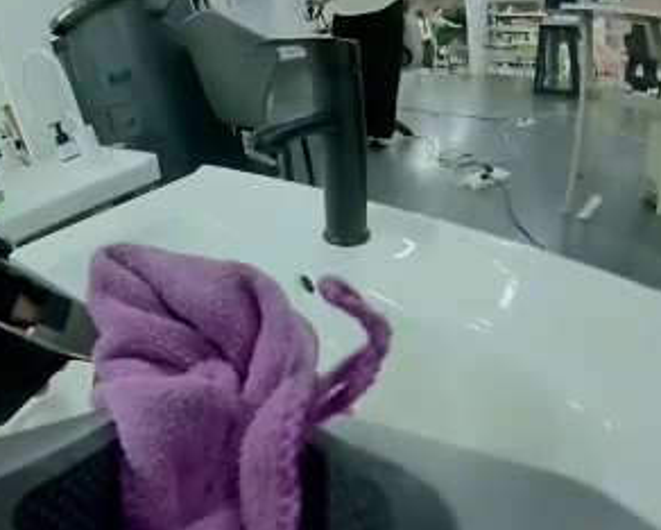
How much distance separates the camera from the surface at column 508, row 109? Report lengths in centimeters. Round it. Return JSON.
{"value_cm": 251}
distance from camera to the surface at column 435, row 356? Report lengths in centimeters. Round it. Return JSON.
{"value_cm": 22}
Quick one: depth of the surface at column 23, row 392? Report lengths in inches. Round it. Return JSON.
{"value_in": 5}
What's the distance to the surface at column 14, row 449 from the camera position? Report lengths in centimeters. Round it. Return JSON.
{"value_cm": 5}
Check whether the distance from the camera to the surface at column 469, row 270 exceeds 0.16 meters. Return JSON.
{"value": true}
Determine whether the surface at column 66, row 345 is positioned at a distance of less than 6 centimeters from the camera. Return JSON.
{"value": false}
